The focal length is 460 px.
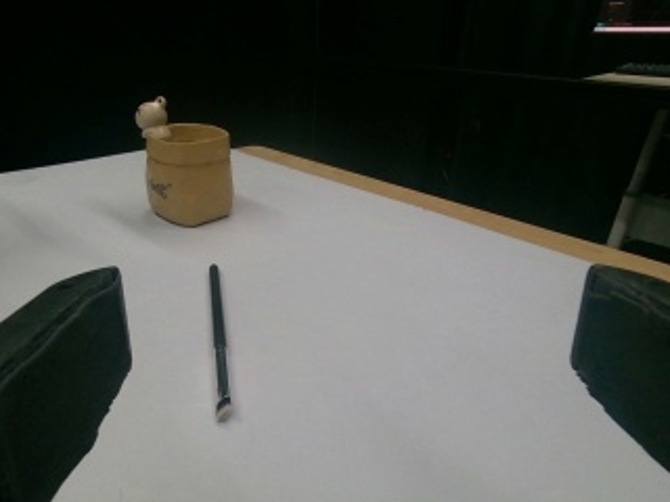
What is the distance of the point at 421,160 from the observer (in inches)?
68.21

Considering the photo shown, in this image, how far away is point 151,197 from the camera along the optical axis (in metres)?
0.408

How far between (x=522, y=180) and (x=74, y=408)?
2145 millimetres

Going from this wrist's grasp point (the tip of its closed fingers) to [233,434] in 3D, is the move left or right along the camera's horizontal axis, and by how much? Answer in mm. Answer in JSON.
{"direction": "left", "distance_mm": 48}

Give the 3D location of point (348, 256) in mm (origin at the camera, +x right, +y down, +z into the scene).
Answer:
(10, 4, 371)

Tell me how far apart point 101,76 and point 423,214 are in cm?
60.5

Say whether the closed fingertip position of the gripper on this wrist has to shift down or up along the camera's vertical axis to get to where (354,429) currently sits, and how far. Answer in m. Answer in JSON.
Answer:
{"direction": "down", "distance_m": 0.076}

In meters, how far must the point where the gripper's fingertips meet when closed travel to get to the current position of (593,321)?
0.053

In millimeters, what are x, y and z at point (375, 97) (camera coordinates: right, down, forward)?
(151, -578, 1719)

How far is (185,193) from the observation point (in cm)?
38.7

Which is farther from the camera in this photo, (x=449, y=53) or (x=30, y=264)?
(x=449, y=53)

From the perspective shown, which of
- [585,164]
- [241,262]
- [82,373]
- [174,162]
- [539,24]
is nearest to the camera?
[82,373]

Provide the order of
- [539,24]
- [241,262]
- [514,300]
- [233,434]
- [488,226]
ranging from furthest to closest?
[539,24]
[488,226]
[241,262]
[514,300]
[233,434]

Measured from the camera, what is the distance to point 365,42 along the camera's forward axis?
68.05 inches

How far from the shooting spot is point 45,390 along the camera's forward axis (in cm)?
6.1

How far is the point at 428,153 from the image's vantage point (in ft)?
5.619

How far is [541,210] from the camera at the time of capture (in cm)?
202.7

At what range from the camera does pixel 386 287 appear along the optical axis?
12.96 inches

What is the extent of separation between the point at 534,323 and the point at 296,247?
0.608ft

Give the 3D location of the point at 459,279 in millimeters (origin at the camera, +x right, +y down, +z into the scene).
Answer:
(93, 21, 349)

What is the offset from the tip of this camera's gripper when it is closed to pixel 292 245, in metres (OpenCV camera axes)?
(-0.038, -0.011, 0.271)

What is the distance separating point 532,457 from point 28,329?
0.686 ft

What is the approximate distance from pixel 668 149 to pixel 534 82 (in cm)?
99.1

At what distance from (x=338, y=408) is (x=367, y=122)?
165.7 centimetres

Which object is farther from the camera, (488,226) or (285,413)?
(488,226)

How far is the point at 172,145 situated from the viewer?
0.369m

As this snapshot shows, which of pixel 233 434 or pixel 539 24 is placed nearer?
pixel 233 434
